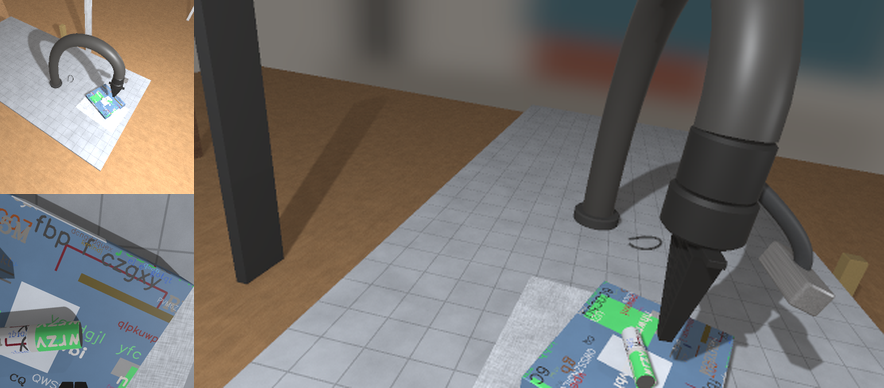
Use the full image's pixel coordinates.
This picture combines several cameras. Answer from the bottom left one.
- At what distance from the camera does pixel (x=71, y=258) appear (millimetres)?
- About 150 millimetres from the camera.
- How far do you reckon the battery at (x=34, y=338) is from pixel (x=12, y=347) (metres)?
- About 0.018 metres apart.
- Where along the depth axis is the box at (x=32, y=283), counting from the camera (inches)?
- Close to 6.1 inches.
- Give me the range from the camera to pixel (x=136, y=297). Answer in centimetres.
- Around 15.9 centimetres.
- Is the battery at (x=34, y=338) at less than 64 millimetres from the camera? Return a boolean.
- False
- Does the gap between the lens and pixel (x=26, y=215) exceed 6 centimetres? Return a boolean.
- True
